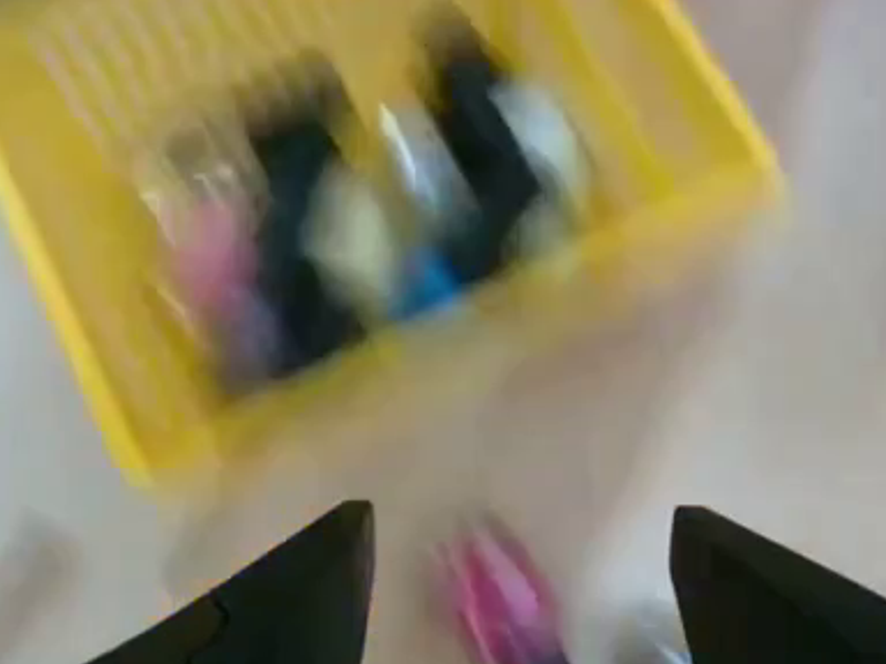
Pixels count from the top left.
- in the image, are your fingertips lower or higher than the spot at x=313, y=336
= lower
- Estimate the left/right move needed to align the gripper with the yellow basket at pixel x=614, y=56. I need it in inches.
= right 1.2
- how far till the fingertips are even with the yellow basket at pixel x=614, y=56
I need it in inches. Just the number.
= 4.6
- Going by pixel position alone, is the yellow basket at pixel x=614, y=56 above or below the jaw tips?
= above
